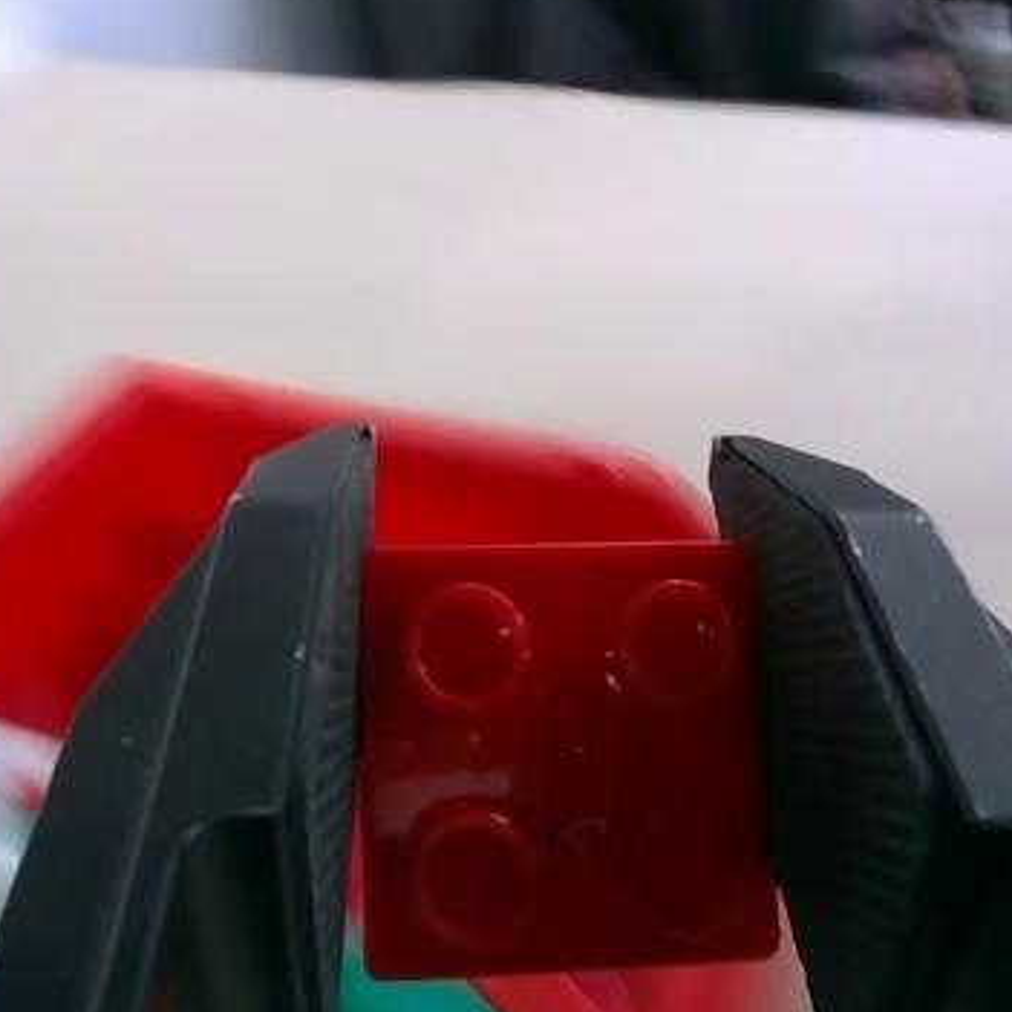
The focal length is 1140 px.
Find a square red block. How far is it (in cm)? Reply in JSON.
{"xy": [569, 756], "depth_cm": 8.5}
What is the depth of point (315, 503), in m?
0.080
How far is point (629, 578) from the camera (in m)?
0.087
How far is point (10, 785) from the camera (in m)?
0.184
